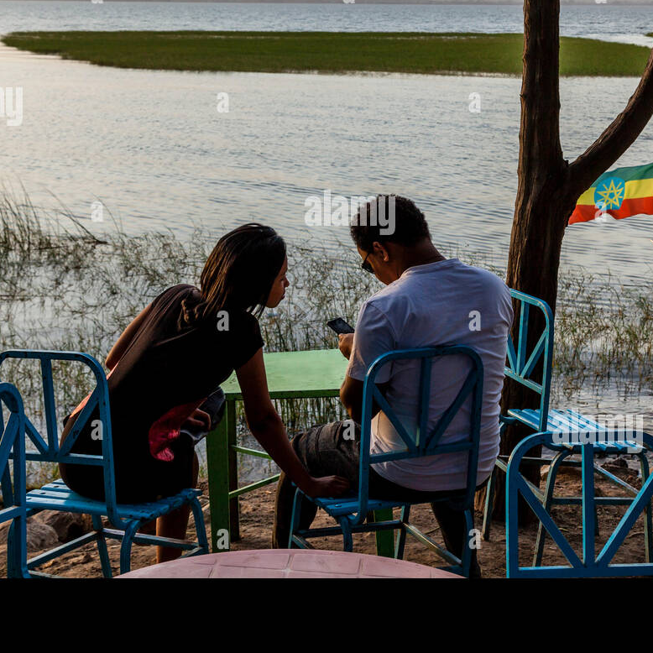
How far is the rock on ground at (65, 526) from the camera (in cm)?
478.5
